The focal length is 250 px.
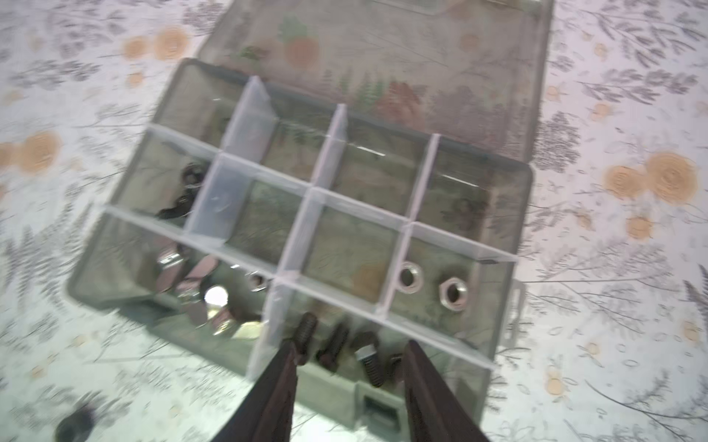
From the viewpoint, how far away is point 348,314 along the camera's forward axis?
0.211m

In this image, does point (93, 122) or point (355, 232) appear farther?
point (93, 122)

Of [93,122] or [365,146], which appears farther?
[93,122]

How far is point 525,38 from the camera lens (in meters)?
0.254

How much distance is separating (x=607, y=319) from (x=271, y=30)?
40.6 cm

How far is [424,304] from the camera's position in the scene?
0.210 meters

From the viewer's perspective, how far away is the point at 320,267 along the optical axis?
22.0 centimetres

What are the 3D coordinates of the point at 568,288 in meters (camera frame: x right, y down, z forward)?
(0.183, 0.058, 0.209)

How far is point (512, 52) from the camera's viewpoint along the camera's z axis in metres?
0.252

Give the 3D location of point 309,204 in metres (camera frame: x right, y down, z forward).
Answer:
(-0.029, -0.007, 0.180)

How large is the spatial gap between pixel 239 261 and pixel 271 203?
7.7 cm

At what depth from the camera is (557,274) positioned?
21.1 centimetres

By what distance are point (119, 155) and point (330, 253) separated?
238 millimetres

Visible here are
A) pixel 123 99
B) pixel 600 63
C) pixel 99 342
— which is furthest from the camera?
pixel 123 99

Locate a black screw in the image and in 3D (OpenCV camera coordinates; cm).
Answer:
[306,329], at (-3.4, 8.3, 19.5)

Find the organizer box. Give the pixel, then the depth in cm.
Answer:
[459,58], 25.4 cm

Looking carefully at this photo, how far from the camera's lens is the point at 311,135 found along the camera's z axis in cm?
24.5

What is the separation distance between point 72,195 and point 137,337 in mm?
153

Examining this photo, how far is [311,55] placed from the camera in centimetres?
26.4
